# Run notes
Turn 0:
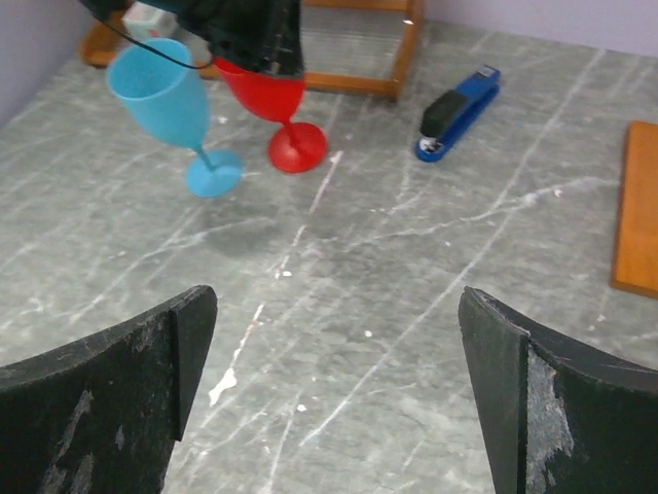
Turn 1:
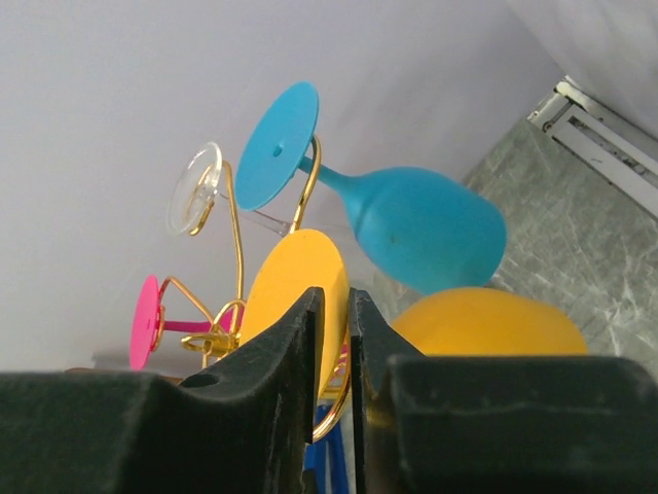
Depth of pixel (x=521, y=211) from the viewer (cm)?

49.3 cm

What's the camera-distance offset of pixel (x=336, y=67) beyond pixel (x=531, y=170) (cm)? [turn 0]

13.1 cm

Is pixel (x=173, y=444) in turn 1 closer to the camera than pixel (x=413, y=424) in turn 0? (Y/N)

Y

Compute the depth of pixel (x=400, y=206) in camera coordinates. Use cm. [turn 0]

51.1 cm

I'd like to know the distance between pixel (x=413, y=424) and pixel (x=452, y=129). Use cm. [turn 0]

34.4 cm

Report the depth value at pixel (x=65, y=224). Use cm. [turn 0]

57.3 cm

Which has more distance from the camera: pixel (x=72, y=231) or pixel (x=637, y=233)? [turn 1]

pixel (x=72, y=231)

